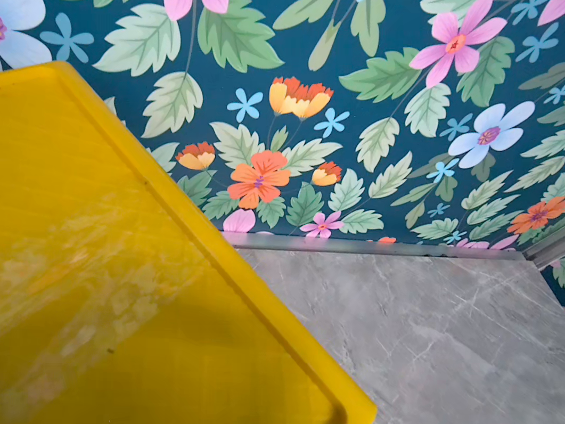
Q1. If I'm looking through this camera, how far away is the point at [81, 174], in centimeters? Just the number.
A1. 13.8

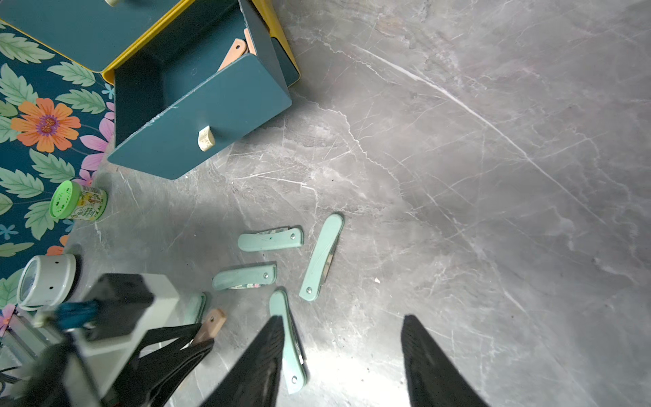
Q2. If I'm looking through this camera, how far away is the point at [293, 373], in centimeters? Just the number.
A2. 24.4

